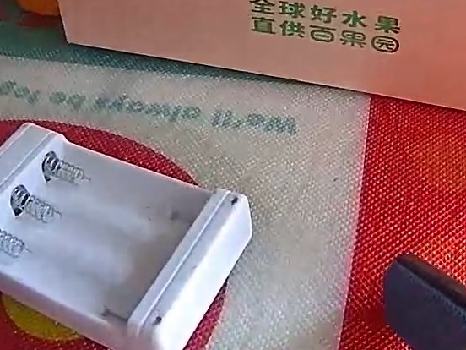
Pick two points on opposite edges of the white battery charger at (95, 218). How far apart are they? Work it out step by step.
True size ≈ 4.1 cm
Edges: (46, 316), (125, 161)
Size in the image = sqrt((125 - 46)^2 + (316 - 161)^2) = 174 px
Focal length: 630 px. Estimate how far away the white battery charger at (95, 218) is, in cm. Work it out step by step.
Depth = focal length * true size / size in the image = 630 * 4.1 / 174 = 14.8 cm
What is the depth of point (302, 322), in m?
0.145
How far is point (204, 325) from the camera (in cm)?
14.6
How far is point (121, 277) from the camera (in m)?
0.131
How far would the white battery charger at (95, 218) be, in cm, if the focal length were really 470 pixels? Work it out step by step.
Depth = focal length * true size / size in the image = 470 * 4.1 / 174 = 11.1 cm
